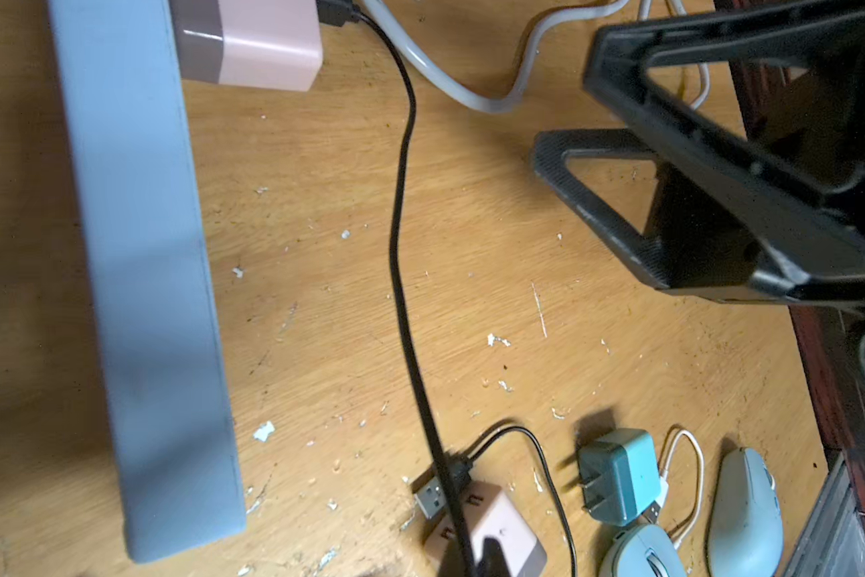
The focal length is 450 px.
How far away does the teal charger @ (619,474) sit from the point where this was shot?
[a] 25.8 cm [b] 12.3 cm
a
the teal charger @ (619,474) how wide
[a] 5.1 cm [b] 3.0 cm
a
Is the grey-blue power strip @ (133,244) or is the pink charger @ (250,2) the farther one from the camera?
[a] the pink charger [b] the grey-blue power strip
a
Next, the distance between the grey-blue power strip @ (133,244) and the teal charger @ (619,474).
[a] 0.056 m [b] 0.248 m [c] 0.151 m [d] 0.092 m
b
